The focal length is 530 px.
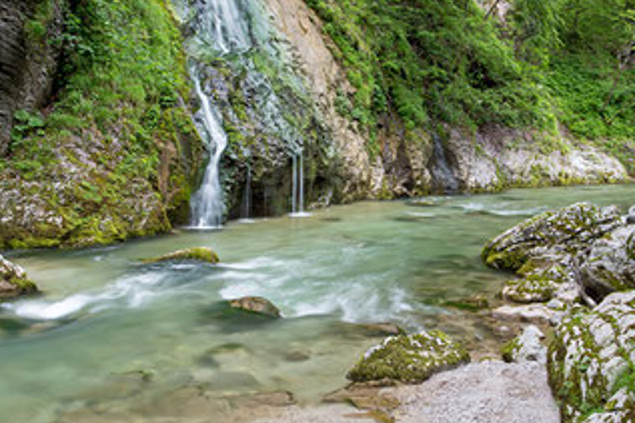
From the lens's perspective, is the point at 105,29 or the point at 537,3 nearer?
the point at 105,29

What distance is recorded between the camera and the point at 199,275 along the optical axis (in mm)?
7676

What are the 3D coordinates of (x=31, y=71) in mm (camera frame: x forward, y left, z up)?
(8879, 4571, 2224)

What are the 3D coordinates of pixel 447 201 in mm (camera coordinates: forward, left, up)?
(16524, -4117, 284)

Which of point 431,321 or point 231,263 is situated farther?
point 231,263

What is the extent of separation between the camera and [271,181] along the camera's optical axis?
12789 mm

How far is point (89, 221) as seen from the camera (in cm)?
889

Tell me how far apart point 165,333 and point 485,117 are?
59.8 feet

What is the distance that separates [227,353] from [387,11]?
16.3m

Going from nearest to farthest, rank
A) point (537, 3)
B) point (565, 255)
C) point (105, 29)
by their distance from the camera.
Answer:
point (565, 255)
point (105, 29)
point (537, 3)

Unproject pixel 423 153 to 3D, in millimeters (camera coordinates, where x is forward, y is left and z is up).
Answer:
(18506, -3744, 1992)

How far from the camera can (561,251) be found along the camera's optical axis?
783 centimetres

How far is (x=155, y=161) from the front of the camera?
32.9 ft

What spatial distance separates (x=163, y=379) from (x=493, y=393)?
2.72m

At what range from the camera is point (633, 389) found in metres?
2.51

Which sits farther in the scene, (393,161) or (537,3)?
(537,3)

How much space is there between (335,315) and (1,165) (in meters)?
5.59

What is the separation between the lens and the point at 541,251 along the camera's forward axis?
801 centimetres

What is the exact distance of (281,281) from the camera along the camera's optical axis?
7.61 m

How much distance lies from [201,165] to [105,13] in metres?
3.20

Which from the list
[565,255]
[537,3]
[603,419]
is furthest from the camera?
[537,3]

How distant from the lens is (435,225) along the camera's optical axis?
1229cm

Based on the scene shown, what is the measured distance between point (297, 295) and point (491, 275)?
10.1ft
